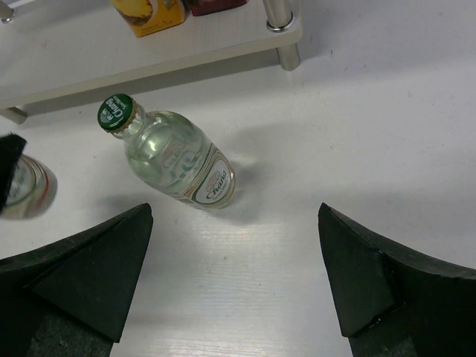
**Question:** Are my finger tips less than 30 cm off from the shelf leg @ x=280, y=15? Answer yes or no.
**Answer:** Yes.

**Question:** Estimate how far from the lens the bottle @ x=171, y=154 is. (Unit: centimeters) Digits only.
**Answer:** 21.6

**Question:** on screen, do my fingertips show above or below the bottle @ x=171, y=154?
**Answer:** Below.

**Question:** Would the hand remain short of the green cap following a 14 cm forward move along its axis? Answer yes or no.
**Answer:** No.

